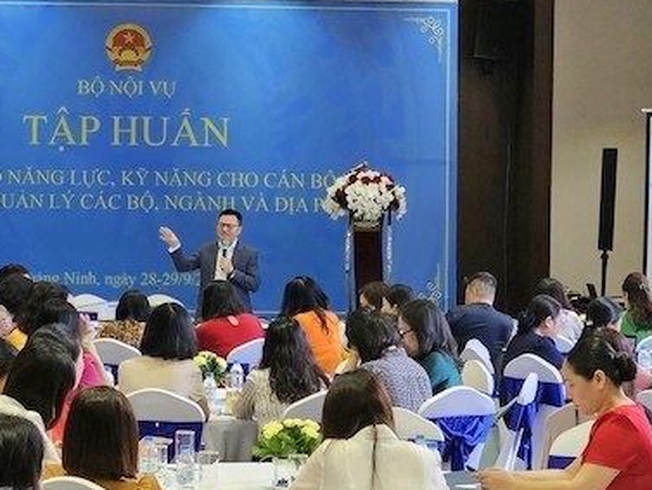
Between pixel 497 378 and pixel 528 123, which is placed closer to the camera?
pixel 497 378

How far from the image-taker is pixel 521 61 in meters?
15.6

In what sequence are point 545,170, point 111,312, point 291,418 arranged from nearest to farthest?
1. point 291,418
2. point 111,312
3. point 545,170

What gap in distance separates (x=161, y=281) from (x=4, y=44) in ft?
7.35

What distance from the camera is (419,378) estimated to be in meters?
7.13

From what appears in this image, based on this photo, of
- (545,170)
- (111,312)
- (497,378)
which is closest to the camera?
(497,378)

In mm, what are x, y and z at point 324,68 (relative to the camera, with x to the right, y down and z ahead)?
(-15, -1408, 14274)

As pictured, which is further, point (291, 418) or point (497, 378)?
point (497, 378)

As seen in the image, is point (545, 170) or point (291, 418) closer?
point (291, 418)

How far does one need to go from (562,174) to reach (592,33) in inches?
47.0

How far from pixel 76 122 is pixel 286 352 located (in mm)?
7373

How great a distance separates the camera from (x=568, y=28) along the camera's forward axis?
15.0m

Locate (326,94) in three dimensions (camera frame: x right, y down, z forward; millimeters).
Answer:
(-1, -1202, 14282)

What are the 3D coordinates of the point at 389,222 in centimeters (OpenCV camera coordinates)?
(50, -18, 1418)

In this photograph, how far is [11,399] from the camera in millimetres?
5165

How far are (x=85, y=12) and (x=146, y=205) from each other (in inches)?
62.8

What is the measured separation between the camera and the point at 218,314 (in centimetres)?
909

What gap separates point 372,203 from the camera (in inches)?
473

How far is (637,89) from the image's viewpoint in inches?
599

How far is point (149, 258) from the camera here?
14113 millimetres

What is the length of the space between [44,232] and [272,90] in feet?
7.01

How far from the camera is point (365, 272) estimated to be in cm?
1217

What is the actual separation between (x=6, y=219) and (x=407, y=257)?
322cm
